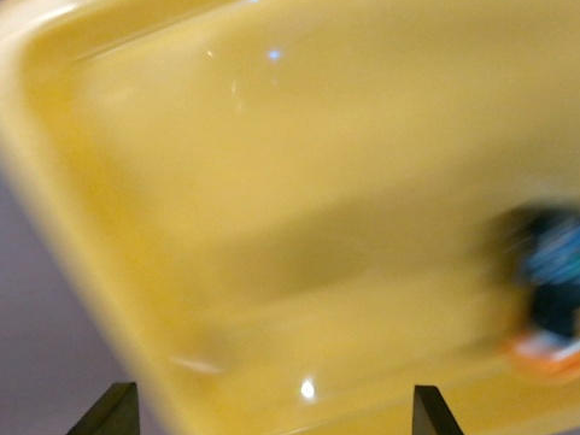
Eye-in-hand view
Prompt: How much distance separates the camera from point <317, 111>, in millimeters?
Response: Roughly 203 mm.

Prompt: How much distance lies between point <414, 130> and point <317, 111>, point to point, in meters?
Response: 0.044 m or so.

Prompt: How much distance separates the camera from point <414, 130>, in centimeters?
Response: Maybe 20.5 cm.

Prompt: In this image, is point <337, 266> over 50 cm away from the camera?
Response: no

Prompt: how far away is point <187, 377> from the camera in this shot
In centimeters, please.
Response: 23.1 cm or so.

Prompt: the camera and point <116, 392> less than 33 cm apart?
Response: yes

